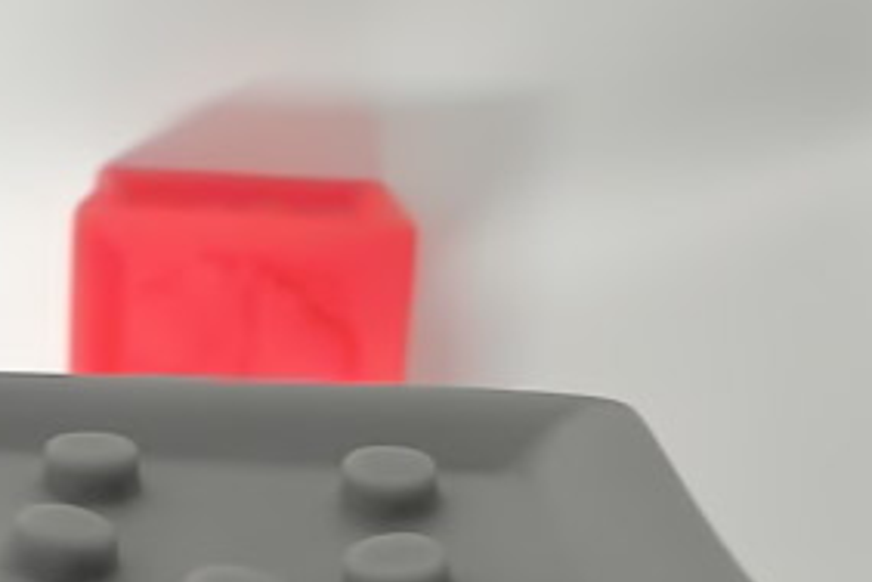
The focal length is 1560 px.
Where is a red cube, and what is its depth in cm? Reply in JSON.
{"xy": [211, 270], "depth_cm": 24.5}
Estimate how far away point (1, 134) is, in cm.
28.9
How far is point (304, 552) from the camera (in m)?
0.09
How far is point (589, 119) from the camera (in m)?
0.29
